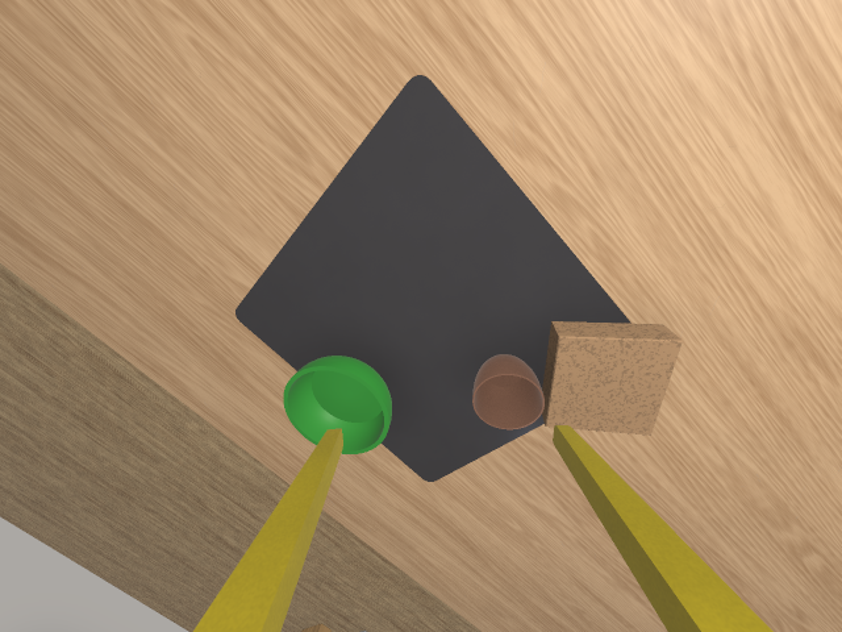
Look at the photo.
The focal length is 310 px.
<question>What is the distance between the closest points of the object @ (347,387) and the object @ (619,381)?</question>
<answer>12.2 cm</answer>
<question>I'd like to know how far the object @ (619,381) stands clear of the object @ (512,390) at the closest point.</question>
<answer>0.8 cm</answer>
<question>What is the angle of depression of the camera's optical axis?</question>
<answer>64°</answer>
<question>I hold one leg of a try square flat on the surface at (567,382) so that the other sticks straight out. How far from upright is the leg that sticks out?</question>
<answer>0°</answer>
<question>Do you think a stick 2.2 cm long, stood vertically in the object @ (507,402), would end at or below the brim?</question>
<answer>Yes</answer>
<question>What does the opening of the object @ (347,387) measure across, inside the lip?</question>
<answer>8.5 cm</answer>
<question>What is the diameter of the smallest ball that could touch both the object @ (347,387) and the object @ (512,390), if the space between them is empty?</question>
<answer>7.0 cm</answer>
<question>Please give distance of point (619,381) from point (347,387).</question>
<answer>21.4 cm</answer>
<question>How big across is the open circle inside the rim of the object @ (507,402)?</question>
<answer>4.6 cm</answer>
